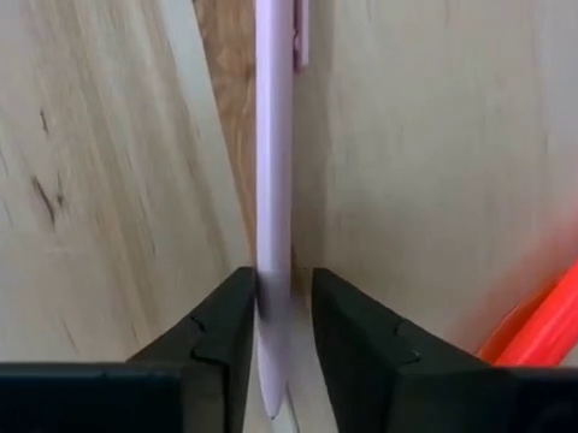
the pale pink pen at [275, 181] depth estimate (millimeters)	98
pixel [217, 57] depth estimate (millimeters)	100
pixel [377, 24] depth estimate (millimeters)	105
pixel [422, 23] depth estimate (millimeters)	106
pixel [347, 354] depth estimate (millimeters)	77
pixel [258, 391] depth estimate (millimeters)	115
